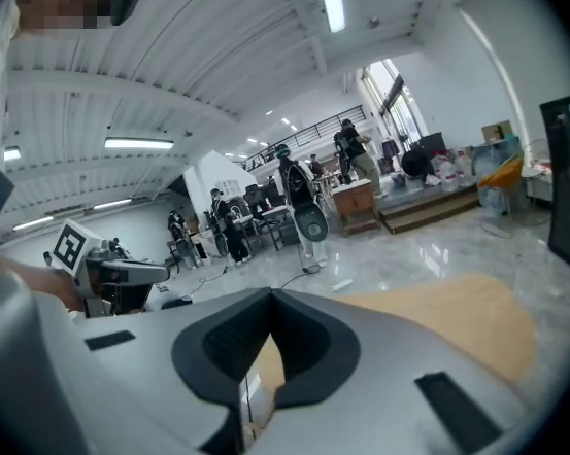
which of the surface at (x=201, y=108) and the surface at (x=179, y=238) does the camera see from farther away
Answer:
surface at (x=179, y=238)
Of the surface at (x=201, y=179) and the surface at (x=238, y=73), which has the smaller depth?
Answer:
surface at (x=238, y=73)
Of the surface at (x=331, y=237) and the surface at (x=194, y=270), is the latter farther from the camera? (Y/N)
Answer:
Y
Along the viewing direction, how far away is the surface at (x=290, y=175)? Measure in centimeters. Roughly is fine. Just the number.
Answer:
175
